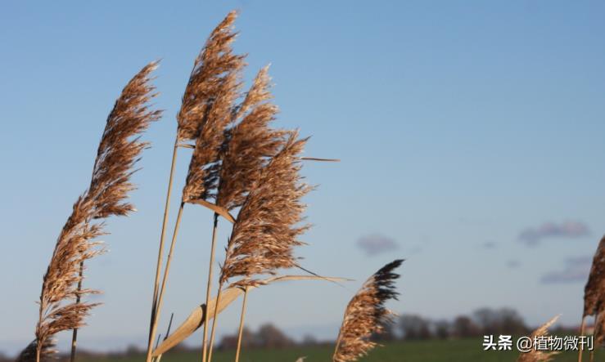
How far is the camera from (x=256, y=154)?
5211 mm

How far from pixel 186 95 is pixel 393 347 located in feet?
75.6

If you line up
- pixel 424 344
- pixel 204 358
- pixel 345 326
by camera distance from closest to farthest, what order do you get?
pixel 204 358 → pixel 345 326 → pixel 424 344

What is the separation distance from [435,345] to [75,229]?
78.4 feet

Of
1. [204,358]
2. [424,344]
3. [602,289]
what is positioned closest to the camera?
[204,358]

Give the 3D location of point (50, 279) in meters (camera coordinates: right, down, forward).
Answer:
(-1.76, 0.69, 5.23)

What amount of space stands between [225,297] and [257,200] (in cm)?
73

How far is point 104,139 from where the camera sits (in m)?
5.53

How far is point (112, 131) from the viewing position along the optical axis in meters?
5.54

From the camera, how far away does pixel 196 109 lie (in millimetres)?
5391

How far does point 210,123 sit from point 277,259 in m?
1.06

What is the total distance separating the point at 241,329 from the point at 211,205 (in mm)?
980

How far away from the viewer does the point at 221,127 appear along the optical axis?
5.25 meters

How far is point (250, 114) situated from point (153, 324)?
1.58m

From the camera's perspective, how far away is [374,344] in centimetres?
616

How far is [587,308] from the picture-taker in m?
8.06

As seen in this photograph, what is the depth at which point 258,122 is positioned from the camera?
207 inches

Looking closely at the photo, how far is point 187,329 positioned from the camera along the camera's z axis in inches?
205

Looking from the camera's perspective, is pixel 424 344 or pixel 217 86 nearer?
pixel 217 86

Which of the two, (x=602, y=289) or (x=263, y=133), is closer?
(x=263, y=133)

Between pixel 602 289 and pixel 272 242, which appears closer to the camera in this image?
pixel 272 242

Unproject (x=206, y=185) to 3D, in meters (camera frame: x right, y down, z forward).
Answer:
(-0.67, 0.03, 5.25)

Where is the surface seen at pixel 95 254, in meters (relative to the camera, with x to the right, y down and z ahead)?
(-1.48, 0.53, 5.34)
